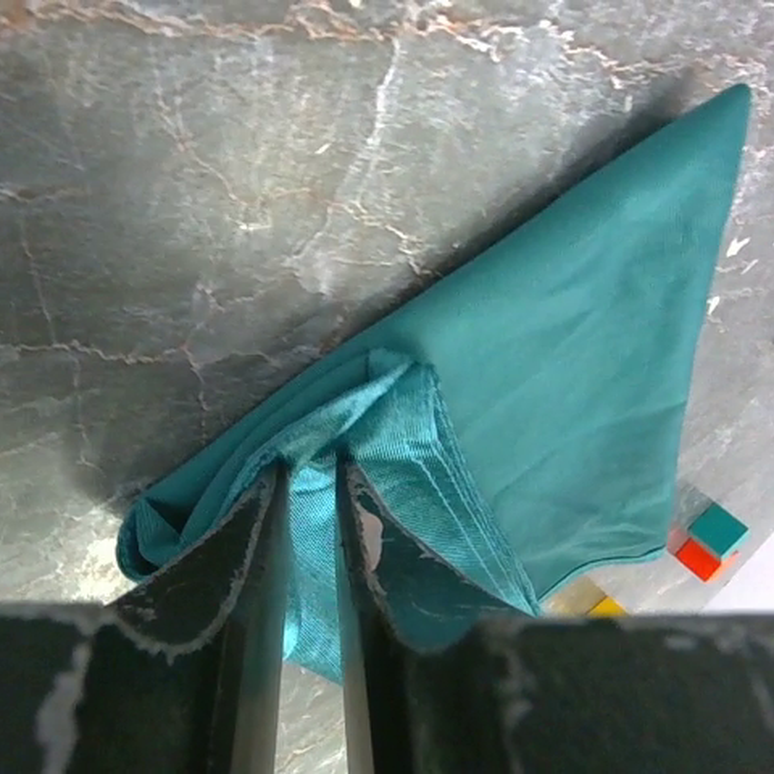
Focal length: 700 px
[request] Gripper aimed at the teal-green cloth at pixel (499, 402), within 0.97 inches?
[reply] nope
